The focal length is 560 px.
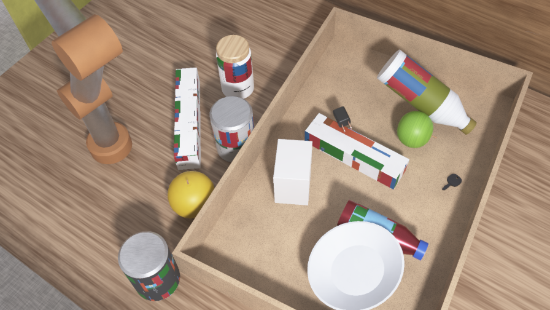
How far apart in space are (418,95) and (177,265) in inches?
19.98

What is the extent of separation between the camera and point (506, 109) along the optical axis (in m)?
1.073

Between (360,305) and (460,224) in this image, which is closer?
(360,305)

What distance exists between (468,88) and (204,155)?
535mm

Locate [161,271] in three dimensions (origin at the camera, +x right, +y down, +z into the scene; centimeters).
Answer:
(-16.6, 17.0, 81.7)

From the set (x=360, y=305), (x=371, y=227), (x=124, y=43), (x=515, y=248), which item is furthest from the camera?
(x=124, y=43)

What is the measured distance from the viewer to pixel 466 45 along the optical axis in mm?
1171

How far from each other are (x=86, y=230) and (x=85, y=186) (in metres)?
0.090

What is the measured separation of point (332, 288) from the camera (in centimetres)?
83.4

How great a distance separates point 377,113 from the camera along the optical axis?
1077 mm

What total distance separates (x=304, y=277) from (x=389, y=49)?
20.16 inches

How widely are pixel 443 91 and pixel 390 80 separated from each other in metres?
0.096

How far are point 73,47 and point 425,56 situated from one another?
2.275 ft

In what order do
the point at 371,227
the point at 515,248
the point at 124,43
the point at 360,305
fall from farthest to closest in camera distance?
the point at 124,43 > the point at 515,248 > the point at 371,227 > the point at 360,305

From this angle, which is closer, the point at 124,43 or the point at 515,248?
the point at 515,248

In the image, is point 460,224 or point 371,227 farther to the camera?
point 460,224

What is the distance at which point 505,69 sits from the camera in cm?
104.0

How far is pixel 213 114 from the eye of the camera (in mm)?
954

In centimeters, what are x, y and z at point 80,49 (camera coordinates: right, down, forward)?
(-24.1, -13.0, 69.1)

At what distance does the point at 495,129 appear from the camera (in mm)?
1049

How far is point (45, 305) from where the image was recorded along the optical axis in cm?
167.9

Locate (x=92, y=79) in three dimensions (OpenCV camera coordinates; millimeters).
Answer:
(-257, -106, 786)

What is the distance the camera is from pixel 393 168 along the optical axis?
96.6 cm
